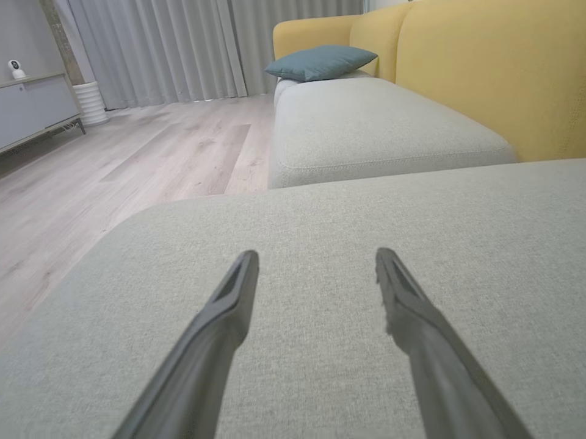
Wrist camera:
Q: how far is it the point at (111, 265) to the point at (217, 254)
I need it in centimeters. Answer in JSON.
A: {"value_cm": 13.1}
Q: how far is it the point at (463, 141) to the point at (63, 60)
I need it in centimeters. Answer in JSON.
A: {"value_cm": 347.2}
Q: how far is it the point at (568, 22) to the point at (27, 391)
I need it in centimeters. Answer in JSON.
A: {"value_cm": 93.2}
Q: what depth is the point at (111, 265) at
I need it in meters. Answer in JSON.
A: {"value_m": 0.353}
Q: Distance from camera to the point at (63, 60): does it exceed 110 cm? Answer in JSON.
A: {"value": true}
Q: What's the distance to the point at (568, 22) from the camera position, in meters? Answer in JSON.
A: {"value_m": 0.514}
